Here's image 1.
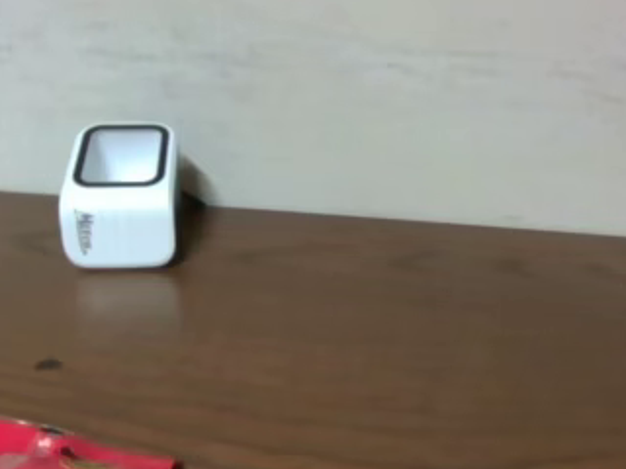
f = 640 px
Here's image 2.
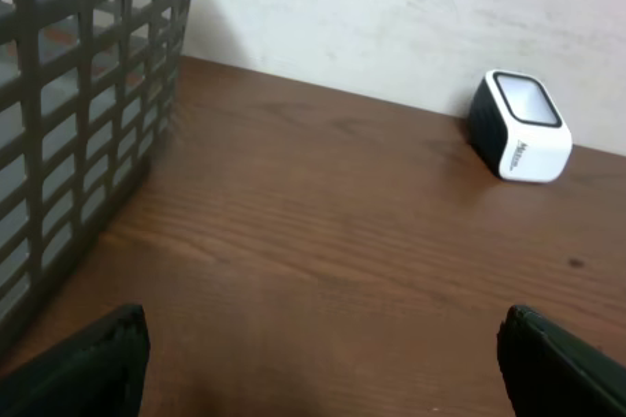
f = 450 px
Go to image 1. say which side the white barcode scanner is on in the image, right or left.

Left

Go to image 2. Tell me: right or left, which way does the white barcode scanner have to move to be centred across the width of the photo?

Left

